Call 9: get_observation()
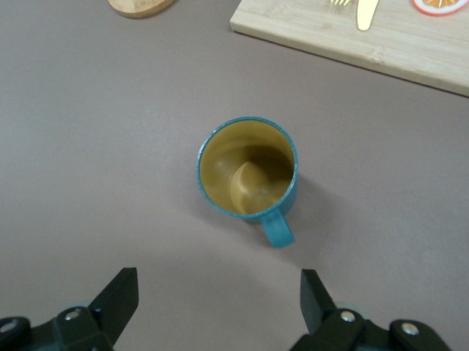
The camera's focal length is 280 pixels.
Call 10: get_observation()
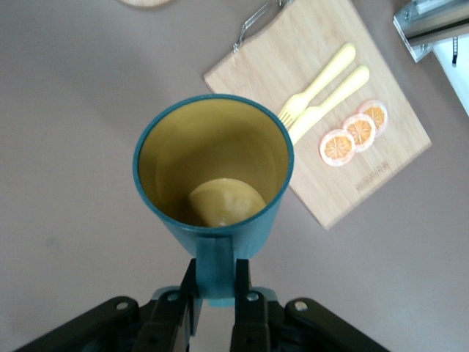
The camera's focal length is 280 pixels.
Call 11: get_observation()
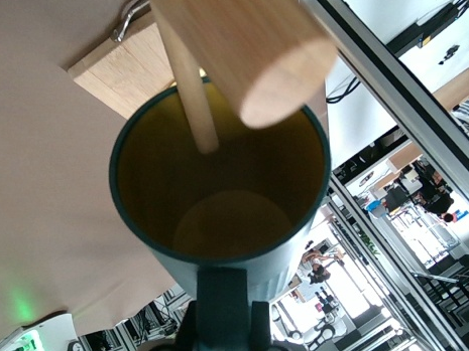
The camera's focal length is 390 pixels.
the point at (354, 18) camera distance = 51 centimeters
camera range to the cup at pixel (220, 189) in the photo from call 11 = 19 centimeters
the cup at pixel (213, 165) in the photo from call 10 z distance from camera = 21 centimeters
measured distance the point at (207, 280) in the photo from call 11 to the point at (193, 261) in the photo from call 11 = 1 centimeter
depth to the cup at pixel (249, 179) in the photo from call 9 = 32 centimeters
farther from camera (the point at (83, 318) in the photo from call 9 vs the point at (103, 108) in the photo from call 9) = The point at (103, 108) in the photo from call 9
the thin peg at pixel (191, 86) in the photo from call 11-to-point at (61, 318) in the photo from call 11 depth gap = 98 centimeters
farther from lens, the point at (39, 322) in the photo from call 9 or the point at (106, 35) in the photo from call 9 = The point at (106, 35) in the photo from call 9
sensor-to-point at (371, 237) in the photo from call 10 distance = 54 centimeters
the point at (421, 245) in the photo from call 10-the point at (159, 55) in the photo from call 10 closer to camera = The point at (159, 55) in the photo from call 10
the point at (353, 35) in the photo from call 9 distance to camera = 32 centimeters
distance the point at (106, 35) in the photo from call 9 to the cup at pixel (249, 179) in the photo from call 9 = 33 centimeters
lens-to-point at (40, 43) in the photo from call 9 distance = 47 centimeters
